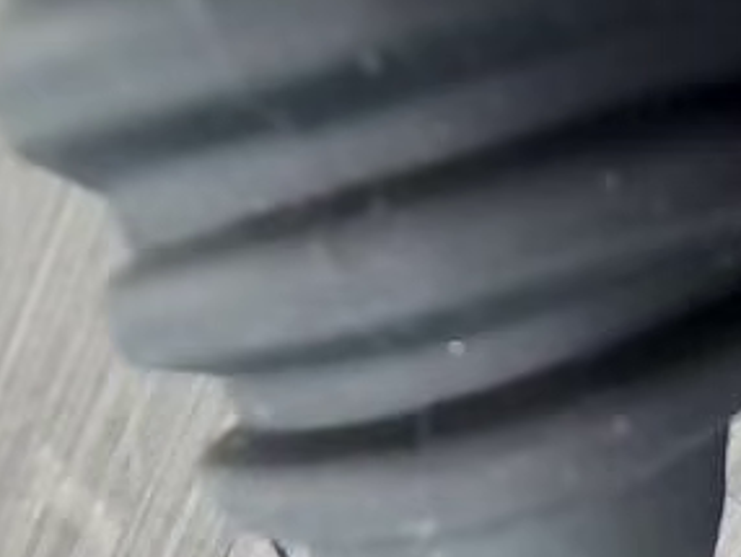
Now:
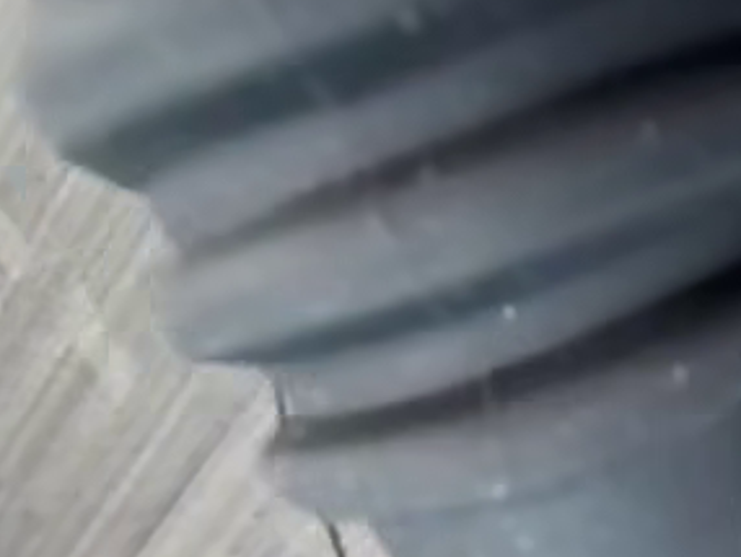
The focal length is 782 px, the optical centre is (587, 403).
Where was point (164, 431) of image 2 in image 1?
out of view
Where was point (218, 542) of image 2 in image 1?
out of view
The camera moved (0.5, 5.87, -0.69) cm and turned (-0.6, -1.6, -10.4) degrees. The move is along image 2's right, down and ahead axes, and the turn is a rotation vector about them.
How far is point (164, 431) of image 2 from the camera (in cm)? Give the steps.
In image 1: out of view, so can't triangulate
Estimated depth: about 81.8 cm
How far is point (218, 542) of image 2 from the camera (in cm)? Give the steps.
In image 1: out of view, so can't triangulate
Estimated depth: about 80.8 cm
